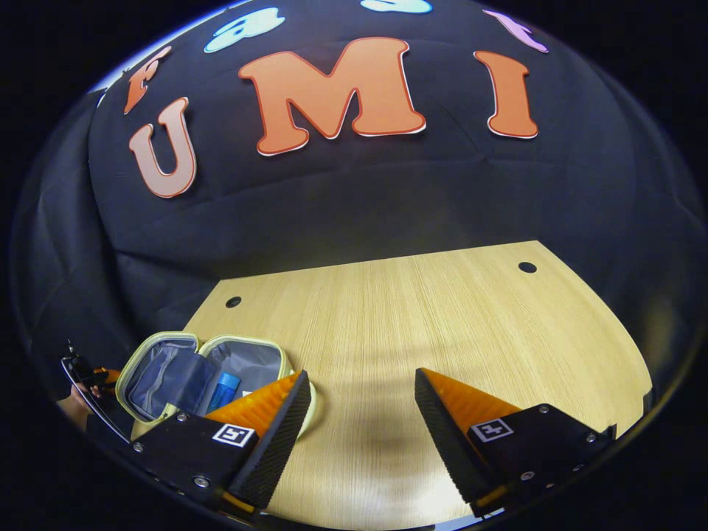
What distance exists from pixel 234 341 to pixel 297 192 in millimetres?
395

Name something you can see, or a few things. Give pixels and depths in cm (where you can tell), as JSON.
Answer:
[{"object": "suitcase", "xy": [168, 380]}, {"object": "wooden table", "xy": [434, 317], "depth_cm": 46.0}, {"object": "blue tube", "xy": [221, 389], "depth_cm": 33.3}]

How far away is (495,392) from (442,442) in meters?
0.311

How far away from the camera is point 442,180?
483mm

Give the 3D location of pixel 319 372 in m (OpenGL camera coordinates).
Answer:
(-0.063, -0.222, -0.390)

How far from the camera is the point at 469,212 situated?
53.6 centimetres

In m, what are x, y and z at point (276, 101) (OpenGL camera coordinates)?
(-0.159, 0.386, -0.357)

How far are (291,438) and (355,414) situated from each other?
275mm

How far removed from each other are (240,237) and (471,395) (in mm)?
647

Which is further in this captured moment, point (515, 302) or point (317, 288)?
point (317, 288)

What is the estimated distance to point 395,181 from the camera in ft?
1.608

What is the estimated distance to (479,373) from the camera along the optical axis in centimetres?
32.3

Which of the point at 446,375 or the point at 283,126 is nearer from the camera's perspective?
the point at 446,375

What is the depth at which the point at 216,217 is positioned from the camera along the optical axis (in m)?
0.546

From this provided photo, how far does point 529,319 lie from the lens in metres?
0.385

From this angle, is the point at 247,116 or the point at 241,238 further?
the point at 241,238

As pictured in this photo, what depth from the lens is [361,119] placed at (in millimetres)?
392

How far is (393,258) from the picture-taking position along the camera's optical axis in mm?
670
